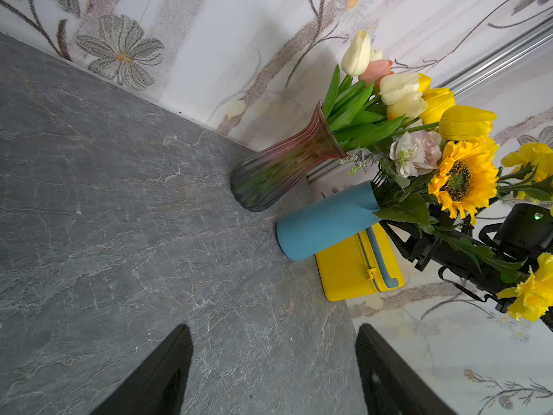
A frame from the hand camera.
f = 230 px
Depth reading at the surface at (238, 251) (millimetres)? 394 millimeters
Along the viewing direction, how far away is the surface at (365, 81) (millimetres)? 298 millimeters
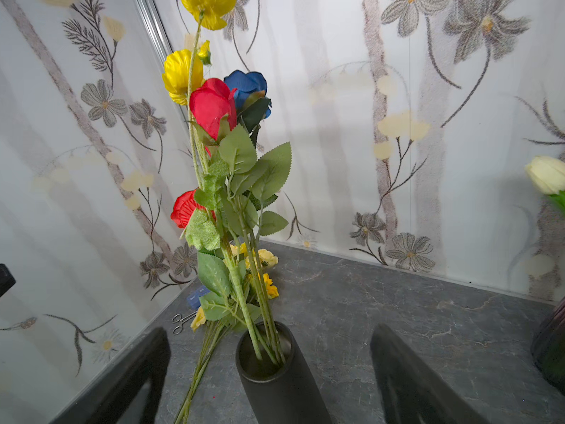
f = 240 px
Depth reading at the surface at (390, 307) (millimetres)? 546 millimeters
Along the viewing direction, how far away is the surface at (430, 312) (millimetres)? 517 millimeters
